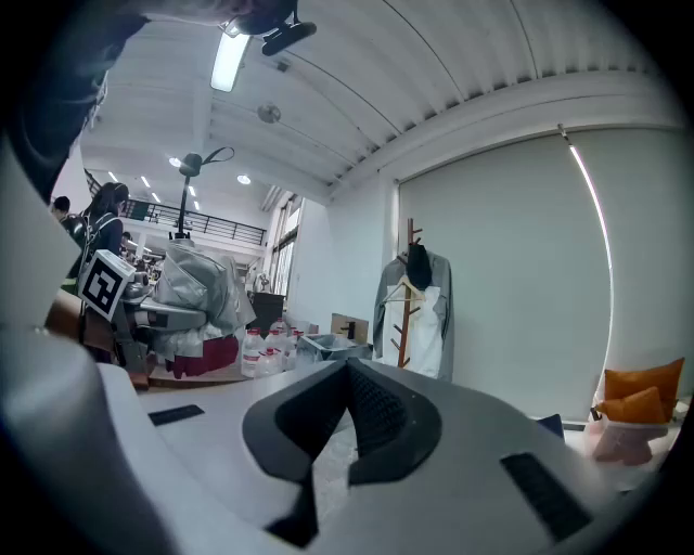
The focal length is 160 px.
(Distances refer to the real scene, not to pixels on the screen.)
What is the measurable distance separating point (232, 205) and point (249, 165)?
16.652 feet

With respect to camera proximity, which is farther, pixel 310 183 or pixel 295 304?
pixel 295 304

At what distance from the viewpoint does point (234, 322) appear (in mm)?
232

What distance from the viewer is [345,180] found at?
2093 millimetres

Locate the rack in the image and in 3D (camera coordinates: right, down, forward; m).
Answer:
(402, 331), at (0.313, 0.301, 0.887)

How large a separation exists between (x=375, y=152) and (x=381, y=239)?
1.139 meters

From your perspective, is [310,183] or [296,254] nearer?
[310,183]

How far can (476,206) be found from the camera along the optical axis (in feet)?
3.417

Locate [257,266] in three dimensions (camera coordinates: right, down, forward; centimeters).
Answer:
(-360.5, -50.2, 602.7)

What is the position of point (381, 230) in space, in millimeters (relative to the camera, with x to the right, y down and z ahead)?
(330, -483, 1579)

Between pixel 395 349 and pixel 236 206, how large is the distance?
731.7cm

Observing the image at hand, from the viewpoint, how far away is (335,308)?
1.957 meters

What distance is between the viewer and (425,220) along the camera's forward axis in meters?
1.398

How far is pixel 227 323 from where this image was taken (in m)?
0.222

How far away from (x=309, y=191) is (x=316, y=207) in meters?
0.658

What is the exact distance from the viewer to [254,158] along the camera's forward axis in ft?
5.700

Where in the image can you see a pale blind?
[510,271]

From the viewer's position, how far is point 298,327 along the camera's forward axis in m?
2.265

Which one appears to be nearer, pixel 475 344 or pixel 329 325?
pixel 475 344
